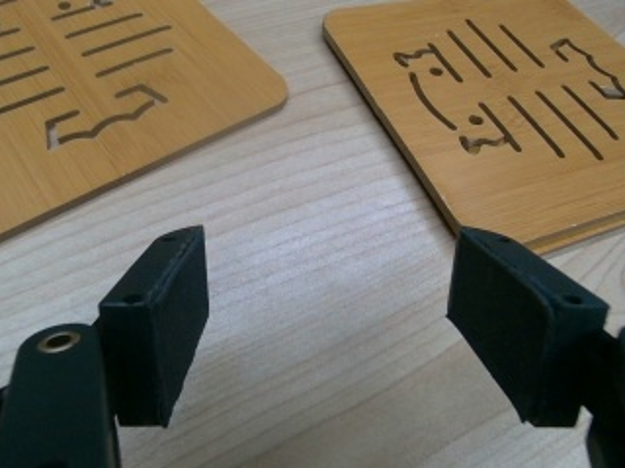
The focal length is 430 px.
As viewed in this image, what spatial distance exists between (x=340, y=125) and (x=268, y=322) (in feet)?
0.289

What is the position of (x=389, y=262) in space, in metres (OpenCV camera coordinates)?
(0.025, 0.009, 0.141)

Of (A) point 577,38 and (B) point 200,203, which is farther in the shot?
(A) point 577,38

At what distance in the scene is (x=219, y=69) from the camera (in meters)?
0.178

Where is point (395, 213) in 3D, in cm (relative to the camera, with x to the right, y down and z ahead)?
(2.9, -0.7, 15.2)

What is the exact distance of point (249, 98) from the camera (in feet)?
0.555

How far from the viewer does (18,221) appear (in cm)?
12.6

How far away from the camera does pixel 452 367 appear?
12.5 cm

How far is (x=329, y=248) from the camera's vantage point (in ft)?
0.460

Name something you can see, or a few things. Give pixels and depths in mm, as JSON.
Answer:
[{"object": "single trivet", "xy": [69, 108], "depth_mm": 154}]

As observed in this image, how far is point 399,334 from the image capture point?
128mm

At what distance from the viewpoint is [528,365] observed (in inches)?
2.91

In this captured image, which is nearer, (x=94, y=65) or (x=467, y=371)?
(x=467, y=371)

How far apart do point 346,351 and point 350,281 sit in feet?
0.074

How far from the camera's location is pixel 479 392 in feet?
0.400

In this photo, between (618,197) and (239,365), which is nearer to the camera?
(239,365)

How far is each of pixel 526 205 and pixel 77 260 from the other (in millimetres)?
152

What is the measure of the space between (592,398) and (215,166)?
12.5 centimetres
